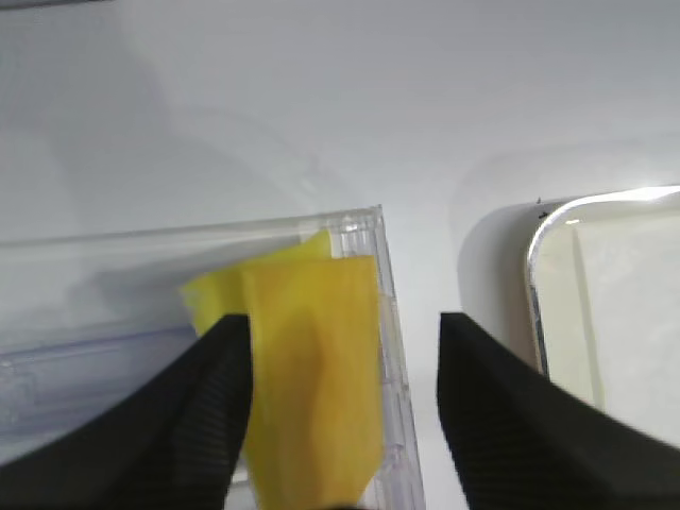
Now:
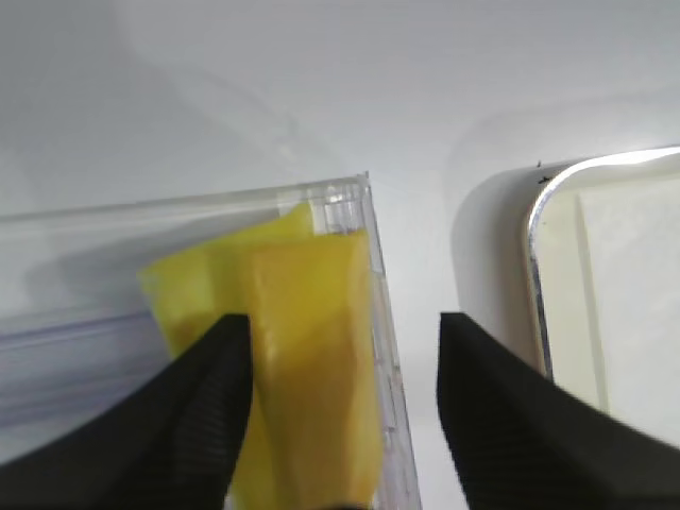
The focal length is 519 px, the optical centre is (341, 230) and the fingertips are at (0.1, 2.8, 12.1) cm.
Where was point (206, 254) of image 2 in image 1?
[237, 273]
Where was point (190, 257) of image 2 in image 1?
[222, 276]
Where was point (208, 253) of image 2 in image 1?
[239, 273]
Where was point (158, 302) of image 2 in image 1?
[197, 317]
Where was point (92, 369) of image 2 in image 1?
[126, 379]
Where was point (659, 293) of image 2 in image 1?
[654, 323]
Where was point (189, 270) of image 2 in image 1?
[222, 287]
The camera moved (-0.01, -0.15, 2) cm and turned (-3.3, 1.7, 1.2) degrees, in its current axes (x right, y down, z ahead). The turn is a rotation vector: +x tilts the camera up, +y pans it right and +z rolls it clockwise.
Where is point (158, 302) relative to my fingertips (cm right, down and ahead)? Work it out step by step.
Match in image 1: (197, 317)
Lens distortion: small
Without the rotation = (197, 317) rotated by (3.3, -1.7, -1.2) degrees = (183, 290)
Shift in x = 183 − 158 = 25 px
Pixels from centre = 183 − 341 = -158 px
Depth = (focal length × move right − pixels from centre × move ahead) / shift = (519 × (-0.01) − (-158) × 2) / 25 = (-5.19 − (-316)) / 25 = 310.81 / 25 = 12.4 cm
Right of the camera = (x − centre x) × depth / focal length = (158 − 341) × 12.4 / 519 = -4.4 cm
Down from the camera = (y − centre y) × depth / focal length = (302 − 230) × 12.4 / 519 = 1.7 cm
From the fingertips = (right, down, depth) − fingertips = (-4.4, 1.7, 12.4) − (0.1, 2.8, 12.1) = (-4.5, -1.1, 0.3) cm
Between the fingers? maybe
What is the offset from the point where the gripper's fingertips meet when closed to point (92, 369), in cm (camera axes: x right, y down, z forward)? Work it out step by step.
Match in image 1: (126, 379)
Lens distortion: small
Without the rotation = (126, 379) rotated by (3.3, -1.7, -1.2) degrees = (114, 353)
Shift in x = 114 − 92 = 22 px
Pixels from centre = 114 − 341 = -227 px
Depth = (focal length × move right − pixels from centre × move ahead) / shift = (519 × (-0.01) − (-227) × 2) / 22 = (-5.19 − (-454)) / 22 = 448.81 / 22 = 20.4 cm
Right of the camera = (x − centre x) × depth / focal length = (92 − 341) × 20.4 / 519 = -9.8 cm
Down from the camera = (y − centre y) × depth / focal length = (369 − 230) × 20.4 / 519 = 5.5 cm
From the fingertips = (right, down, depth) − fingertips = (-9.8, 5.5, 20.4) − (0.1, 2.8, 12.1) = (-9.9, 2.7, 8.3) cm
Between the fingers? no
